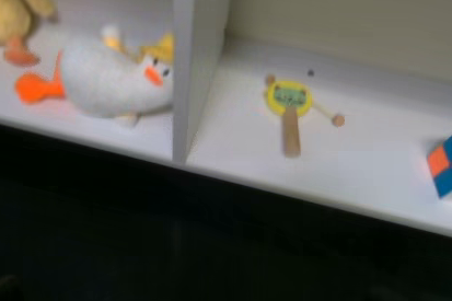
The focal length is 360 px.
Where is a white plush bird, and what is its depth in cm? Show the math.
Position in the image: (116, 84)
Edge pixels: (91, 114), (100, 41)
Apparent span = sqrt((100 - 91)**2 + (114 - 41)**2) = 74 px
Actual span ~ 7.0 cm
Distance from the camera = focal length * actual span / apparent span = 360 * 7.0 / 74 = 34.1 cm
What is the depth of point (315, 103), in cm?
40.1
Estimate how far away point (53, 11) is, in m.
0.42
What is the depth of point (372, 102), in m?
0.41
